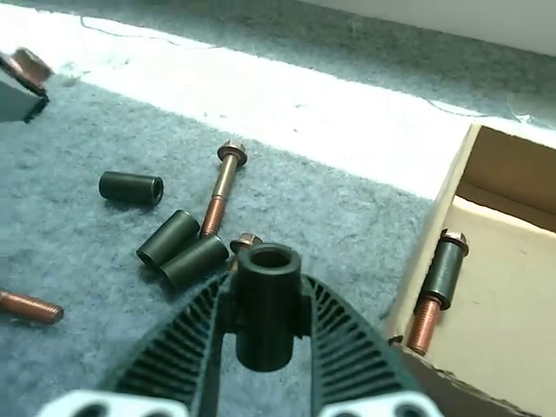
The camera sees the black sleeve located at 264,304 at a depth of 11.3 cm.
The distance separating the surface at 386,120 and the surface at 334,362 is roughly 25.9 cm.
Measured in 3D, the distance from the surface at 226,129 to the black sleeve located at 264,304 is 21.0 cm.
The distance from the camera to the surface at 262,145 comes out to 29.0 cm.
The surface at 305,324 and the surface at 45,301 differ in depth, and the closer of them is the surface at 305,324.
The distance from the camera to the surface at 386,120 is 31.4 cm.
